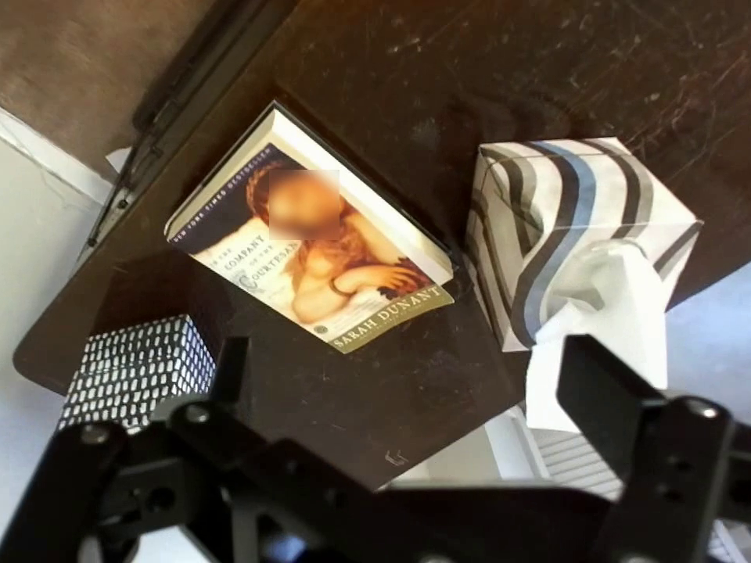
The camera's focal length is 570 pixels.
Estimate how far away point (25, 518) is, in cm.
8.7
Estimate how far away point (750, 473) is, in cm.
11.2
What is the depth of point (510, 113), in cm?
45.8
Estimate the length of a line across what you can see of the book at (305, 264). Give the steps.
Actual span ≈ 13.5 cm
Endpoints: (269, 306), (373, 188)
Span in the image = √((373 - 269)² + (306 - 188)²) = 157 px
